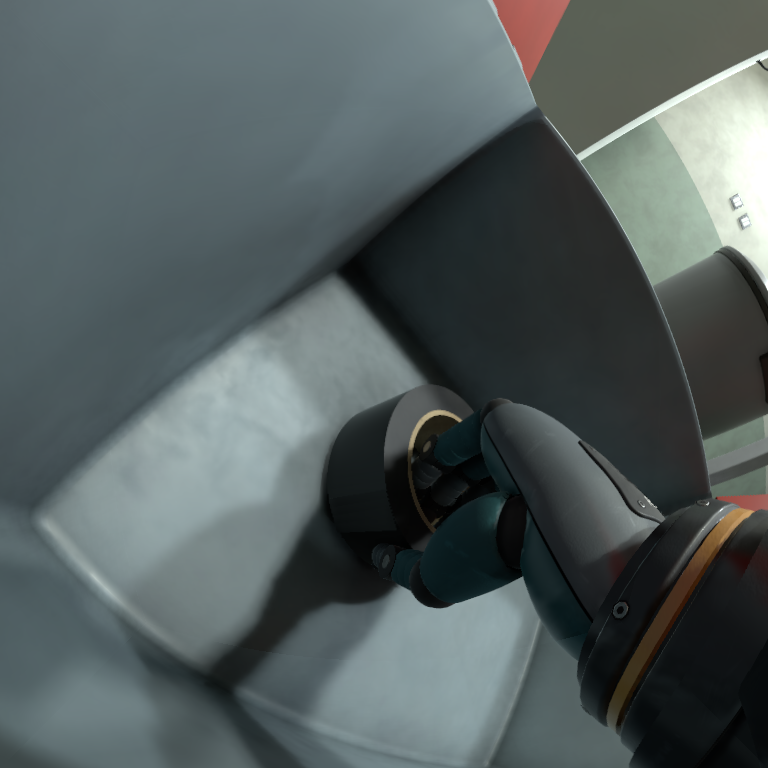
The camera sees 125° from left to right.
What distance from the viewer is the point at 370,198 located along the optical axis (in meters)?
0.145

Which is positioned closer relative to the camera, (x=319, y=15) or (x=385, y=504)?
(x=319, y=15)

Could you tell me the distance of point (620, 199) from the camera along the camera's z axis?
1637 millimetres

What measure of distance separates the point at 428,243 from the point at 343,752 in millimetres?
331

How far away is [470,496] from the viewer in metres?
0.184

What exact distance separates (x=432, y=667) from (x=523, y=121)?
0.375m

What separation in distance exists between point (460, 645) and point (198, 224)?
0.300 metres

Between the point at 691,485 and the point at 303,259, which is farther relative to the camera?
the point at 691,485

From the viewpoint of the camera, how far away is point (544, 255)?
21.9 centimetres

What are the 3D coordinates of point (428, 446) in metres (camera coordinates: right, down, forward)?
(0.022, 0.031, 0.173)

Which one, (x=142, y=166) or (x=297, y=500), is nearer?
(x=142, y=166)

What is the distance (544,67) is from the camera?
33.9 centimetres

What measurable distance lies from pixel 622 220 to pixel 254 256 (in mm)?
2435

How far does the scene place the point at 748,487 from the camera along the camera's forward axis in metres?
1.942

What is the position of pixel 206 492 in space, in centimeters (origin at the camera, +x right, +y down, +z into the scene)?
(-8.8, 5.4, 15.4)

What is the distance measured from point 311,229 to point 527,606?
370 mm

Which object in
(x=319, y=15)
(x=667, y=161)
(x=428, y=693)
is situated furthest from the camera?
(x=667, y=161)

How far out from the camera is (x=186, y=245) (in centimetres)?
6.5

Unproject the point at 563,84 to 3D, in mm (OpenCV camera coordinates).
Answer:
(269, -450, 343)

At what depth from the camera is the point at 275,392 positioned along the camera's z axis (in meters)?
0.202

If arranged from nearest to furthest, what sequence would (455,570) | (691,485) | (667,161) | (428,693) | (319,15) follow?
(319,15)
(455,570)
(428,693)
(691,485)
(667,161)

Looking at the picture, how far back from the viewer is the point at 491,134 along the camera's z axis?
0.170 metres

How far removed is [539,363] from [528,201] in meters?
0.129
